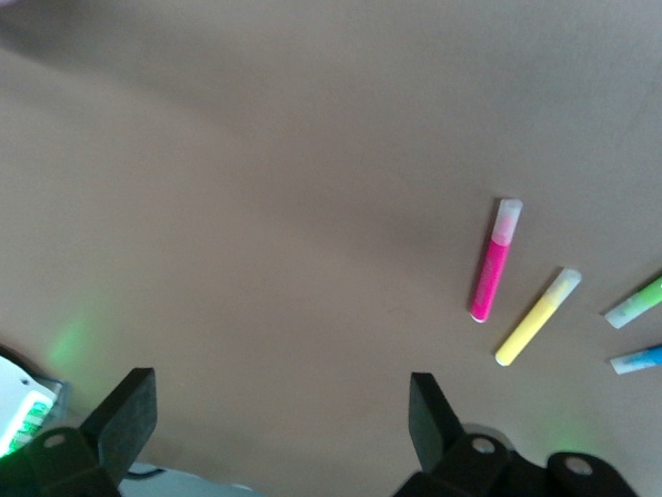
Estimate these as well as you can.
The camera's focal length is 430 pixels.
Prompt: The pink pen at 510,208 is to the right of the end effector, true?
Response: Yes.

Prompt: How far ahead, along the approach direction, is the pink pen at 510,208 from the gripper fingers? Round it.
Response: 0.16 m.

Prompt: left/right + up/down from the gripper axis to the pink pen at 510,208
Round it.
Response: 0.16 m right / 0.07 m up.

